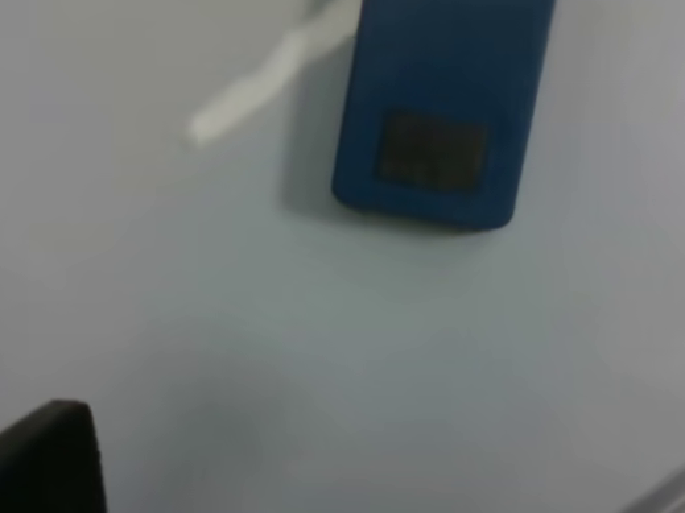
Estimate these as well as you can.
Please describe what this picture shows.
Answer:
A blue object with a dark patch on its face rests against a glossy, whitish surface that reflects a streak of light, and part of a dark object is visible at the lower left.
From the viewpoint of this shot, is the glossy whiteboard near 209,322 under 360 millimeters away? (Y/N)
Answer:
Y
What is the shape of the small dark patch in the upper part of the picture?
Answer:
The patch is roughly rectangular.
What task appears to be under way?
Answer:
Possibly reaching for the blue object
